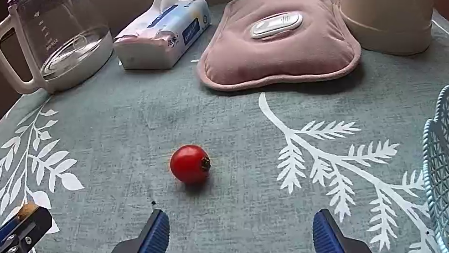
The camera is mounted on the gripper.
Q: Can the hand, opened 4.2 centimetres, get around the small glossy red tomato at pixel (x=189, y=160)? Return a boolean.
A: true
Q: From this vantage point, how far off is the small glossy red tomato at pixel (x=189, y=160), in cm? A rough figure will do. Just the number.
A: 20
